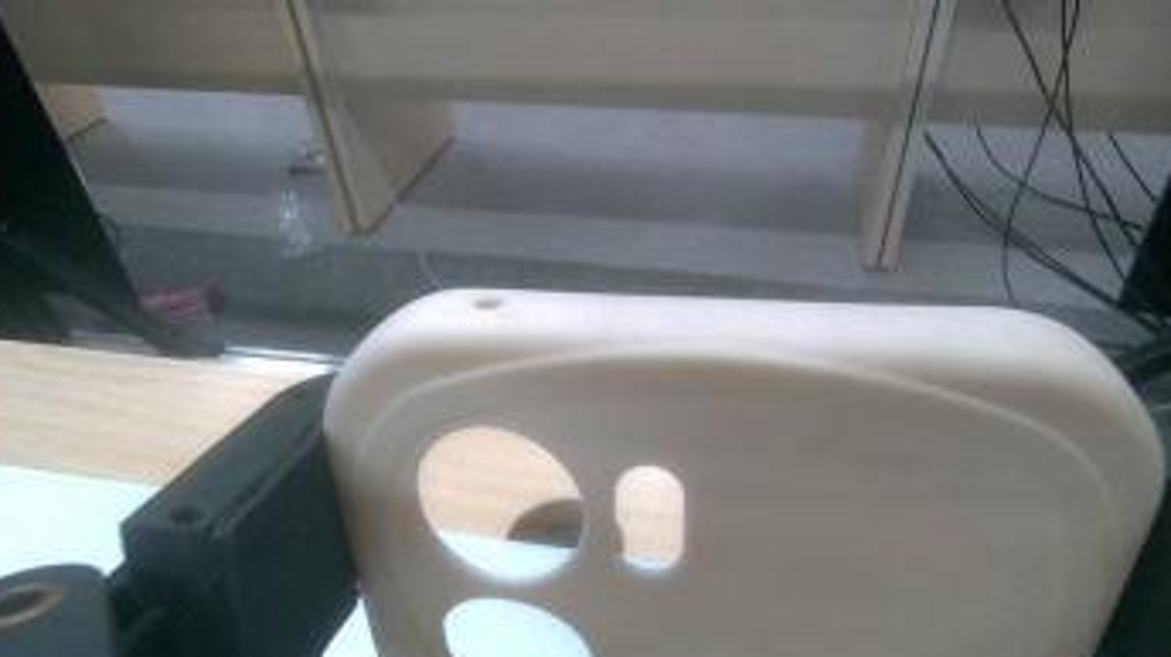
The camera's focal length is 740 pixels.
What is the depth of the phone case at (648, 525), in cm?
7.5
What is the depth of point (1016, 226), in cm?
165.2
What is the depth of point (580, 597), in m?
0.080
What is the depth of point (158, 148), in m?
2.151
